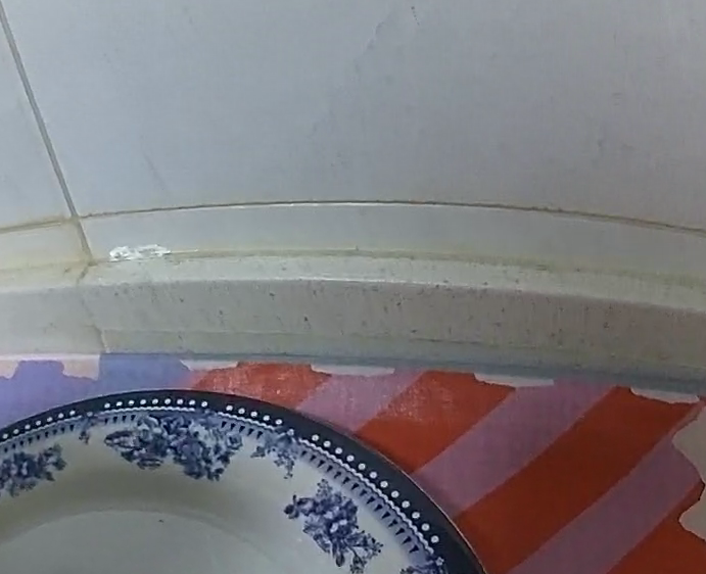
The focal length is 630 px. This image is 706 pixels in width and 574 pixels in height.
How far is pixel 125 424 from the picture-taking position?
0.188 meters

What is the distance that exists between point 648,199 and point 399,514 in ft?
0.386

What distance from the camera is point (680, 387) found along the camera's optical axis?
18.7 centimetres

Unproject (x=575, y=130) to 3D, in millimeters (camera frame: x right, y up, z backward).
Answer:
(63, 47, -167)

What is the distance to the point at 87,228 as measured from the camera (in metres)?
0.210

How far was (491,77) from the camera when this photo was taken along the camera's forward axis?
0.536 ft

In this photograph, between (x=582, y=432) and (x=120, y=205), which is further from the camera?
(x=120, y=205)

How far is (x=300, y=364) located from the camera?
0.207 m

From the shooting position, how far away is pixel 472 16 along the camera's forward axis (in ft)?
0.507

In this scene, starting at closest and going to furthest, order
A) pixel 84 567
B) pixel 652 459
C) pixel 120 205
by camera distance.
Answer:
pixel 84 567, pixel 652 459, pixel 120 205

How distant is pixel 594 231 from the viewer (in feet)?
0.598

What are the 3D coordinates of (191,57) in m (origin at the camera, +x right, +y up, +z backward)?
(-0.043, 0.069, -0.171)

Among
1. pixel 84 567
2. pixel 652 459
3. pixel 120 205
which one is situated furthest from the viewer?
pixel 120 205

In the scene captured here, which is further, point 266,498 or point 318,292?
point 318,292

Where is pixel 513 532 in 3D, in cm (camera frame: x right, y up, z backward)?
(4.6, -6.4, -16.0)

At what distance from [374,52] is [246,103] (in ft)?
0.131

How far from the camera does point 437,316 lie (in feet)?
0.635

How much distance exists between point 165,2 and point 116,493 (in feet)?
0.480

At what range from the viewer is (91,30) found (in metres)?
0.167

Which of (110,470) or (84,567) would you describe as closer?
(84,567)

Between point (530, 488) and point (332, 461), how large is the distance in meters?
0.058

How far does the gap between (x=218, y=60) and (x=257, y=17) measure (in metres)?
0.018

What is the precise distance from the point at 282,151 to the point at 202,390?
7.9 cm
